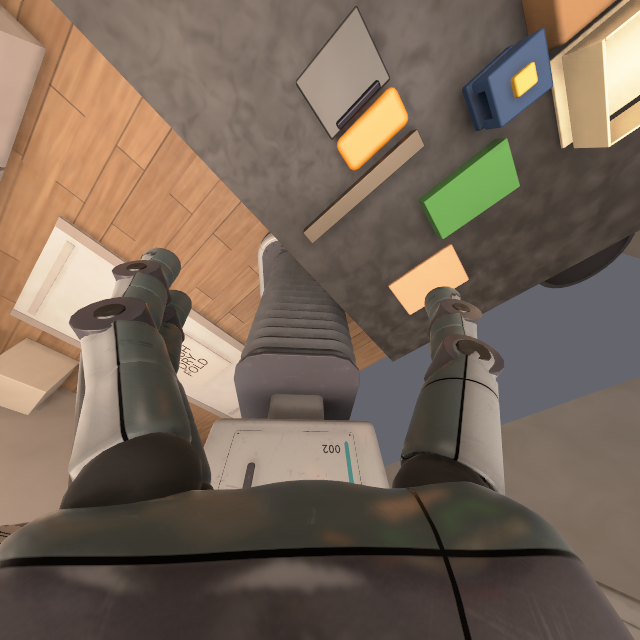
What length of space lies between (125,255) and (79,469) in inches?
70.14

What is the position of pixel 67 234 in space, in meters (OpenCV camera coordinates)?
(-1.394, -0.472, 1.258)

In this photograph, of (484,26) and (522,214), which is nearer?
(484,26)

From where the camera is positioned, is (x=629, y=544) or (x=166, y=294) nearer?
(x=166, y=294)

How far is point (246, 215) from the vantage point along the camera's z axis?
125.0 cm

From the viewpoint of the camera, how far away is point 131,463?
0.036 m

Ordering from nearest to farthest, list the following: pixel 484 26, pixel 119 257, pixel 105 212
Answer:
pixel 484 26 < pixel 105 212 < pixel 119 257

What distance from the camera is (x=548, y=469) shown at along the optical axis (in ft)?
7.188

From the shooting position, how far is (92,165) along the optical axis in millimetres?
1100

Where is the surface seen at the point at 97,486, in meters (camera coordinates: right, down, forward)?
(-0.032, 0.024, 0.033)

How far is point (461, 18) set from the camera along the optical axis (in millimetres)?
281

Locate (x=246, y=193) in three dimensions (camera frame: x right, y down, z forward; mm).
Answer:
(-124, -214, 384)

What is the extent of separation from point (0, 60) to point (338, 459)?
5.578 feet

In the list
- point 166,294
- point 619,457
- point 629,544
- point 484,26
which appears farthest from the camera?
point 619,457

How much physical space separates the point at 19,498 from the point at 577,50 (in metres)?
3.128

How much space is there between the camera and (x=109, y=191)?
3.822 feet

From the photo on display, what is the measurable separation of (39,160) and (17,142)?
8.4 centimetres

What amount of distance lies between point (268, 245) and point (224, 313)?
0.748 metres

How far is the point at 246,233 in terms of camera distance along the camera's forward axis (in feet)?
4.282

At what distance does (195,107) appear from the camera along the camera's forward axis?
32.1 cm

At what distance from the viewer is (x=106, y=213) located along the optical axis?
1.224m

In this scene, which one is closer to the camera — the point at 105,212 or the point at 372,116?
the point at 372,116

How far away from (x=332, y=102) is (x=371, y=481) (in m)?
0.594
